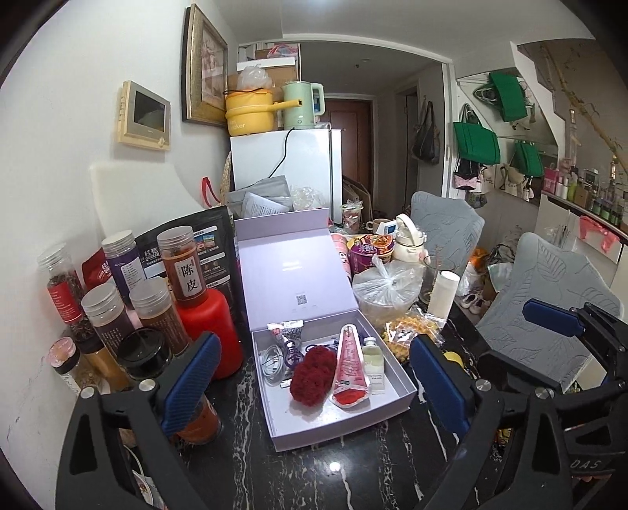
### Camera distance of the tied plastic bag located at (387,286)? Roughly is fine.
477 mm.

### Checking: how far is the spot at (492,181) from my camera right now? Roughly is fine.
1689 mm.

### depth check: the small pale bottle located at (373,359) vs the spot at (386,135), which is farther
The spot at (386,135).

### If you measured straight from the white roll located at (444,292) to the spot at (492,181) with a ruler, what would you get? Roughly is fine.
2051 mm.

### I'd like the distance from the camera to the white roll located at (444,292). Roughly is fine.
457 mm.

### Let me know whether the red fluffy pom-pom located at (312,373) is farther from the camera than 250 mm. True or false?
True.

